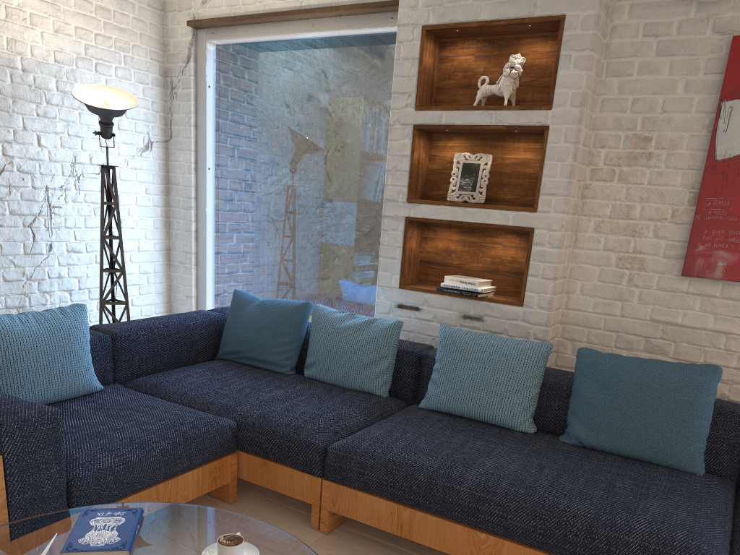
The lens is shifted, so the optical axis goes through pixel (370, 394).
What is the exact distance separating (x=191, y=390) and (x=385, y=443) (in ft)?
3.40

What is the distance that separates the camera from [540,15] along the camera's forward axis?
2733 mm

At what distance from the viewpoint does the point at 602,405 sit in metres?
2.52

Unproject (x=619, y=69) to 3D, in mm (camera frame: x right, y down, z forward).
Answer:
(1100, -1432, 2775)

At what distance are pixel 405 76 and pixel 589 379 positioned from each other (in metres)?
1.75

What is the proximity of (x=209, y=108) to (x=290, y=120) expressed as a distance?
0.64 metres

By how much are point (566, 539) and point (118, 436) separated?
1625 mm

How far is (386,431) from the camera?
259 centimetres

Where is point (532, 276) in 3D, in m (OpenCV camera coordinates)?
(0.77, -0.56, 2.99)

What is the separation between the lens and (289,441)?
2576mm

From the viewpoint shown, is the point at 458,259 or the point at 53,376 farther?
the point at 458,259

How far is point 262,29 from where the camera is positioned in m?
3.70

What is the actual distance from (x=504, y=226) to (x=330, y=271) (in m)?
1.25

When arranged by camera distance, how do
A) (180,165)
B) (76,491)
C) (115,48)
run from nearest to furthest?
(76,491)
(115,48)
(180,165)

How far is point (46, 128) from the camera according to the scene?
11.6 ft

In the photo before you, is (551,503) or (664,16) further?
(664,16)

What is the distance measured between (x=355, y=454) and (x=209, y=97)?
9.39ft

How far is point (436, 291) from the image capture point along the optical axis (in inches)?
128

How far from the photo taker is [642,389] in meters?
2.45

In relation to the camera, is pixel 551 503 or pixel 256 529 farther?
pixel 551 503

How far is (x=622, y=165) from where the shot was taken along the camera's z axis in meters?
2.85

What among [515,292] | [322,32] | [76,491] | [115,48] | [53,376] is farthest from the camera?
[115,48]

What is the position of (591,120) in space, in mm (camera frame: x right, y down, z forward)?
(1009, -1251, 2870)
